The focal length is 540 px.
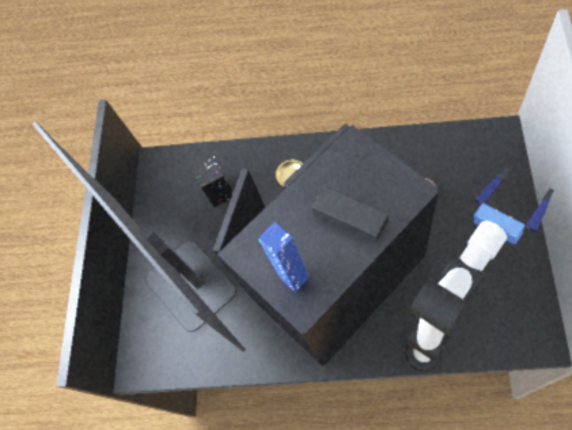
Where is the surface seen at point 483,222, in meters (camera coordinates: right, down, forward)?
(0.411, 0.015, 1.101)

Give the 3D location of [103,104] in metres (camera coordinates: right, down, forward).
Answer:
(-0.482, -0.295, 1.521)

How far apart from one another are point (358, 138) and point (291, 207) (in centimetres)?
21.3

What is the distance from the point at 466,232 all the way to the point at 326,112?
119.3 centimetres

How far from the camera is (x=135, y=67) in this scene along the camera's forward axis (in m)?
2.755

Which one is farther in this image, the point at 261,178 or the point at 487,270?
the point at 261,178

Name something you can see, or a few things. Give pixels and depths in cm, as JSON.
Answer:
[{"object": "box", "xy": [284, 256], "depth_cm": 89.9}, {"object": "monitor", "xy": [205, 268], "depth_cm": 150.6}]

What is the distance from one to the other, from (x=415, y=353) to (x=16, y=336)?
1702 mm

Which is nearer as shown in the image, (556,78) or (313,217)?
(313,217)

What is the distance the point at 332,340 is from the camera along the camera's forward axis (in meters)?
1.232

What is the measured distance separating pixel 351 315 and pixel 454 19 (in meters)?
1.908

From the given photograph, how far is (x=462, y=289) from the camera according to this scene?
949 mm

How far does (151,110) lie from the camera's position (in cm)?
262.8

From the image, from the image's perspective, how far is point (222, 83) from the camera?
8.631 ft

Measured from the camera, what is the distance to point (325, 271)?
106.0 cm

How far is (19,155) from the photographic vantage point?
8.654ft

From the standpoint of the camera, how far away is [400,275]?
52.77 inches

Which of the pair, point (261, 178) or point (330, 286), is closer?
point (330, 286)
